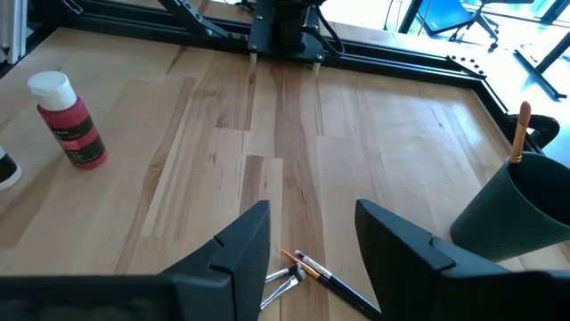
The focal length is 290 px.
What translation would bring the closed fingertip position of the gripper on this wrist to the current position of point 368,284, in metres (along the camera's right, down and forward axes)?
(0.063, 0.099, 0.162)

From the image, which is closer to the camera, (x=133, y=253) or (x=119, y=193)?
(x=133, y=253)

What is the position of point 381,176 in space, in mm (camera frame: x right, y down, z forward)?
(114, 21, 361)

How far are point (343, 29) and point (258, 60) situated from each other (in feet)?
0.70

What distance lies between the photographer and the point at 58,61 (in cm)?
39.5

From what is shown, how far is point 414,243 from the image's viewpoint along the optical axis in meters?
0.07

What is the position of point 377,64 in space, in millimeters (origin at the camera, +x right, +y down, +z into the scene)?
(151, -167, 504)

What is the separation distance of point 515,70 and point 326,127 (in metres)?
2.98

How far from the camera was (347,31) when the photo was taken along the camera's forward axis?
578 mm

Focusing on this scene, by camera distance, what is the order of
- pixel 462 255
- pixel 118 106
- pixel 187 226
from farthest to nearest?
pixel 118 106
pixel 187 226
pixel 462 255

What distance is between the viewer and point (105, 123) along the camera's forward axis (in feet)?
1.12

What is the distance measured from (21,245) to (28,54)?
0.970ft

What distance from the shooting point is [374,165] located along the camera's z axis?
0.37 m

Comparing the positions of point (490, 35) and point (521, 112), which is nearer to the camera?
point (521, 112)

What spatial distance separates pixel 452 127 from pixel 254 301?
0.47 metres

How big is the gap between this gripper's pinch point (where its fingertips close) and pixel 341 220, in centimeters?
21.2

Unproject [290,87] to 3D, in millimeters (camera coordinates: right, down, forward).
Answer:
(0, -112, 448)

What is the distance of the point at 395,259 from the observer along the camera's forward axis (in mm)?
74

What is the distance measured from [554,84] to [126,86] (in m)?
3.27

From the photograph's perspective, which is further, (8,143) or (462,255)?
(8,143)

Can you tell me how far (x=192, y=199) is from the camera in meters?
0.30

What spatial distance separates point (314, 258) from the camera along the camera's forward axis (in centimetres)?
27.9

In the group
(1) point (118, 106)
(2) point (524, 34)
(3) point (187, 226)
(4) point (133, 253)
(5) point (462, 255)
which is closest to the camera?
(5) point (462, 255)

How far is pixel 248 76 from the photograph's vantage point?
0.45 metres

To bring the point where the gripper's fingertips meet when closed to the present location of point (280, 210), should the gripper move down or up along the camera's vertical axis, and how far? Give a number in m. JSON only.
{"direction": "down", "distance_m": 0.035}

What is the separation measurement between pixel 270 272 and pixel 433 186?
0.23 meters

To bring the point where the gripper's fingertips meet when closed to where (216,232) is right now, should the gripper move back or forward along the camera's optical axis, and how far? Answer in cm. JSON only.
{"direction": "forward", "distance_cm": 17.0}
